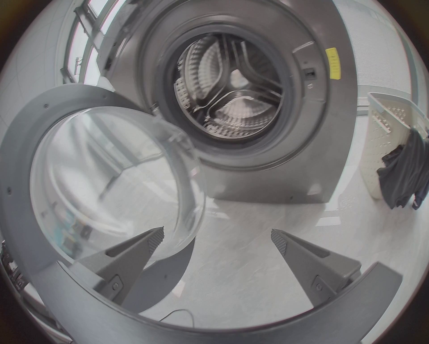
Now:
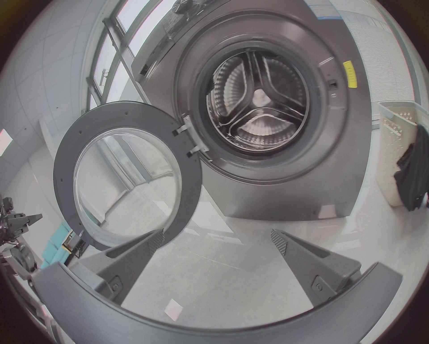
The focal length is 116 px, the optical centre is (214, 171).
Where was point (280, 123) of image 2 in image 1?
[261, 105]
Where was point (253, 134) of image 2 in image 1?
[233, 117]
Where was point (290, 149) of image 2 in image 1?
[262, 140]
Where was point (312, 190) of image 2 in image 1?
[286, 178]
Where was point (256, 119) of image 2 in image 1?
[235, 101]
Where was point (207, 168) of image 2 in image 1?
[184, 157]
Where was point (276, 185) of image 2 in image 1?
[251, 172]
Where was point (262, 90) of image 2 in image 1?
[239, 71]
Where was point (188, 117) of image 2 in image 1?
[157, 108]
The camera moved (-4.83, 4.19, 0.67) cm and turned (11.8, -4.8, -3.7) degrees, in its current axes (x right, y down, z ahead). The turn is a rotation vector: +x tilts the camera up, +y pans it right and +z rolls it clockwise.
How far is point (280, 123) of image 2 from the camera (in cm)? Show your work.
Same point in image 1: (261, 105)
Lens distortion: too large to triangulate
Depth by eye ≈ 46.4 cm
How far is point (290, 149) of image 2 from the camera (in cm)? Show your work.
Same point in image 1: (262, 140)
Lens distortion: too large to triangulate
Depth by eye ≈ 25.8 cm
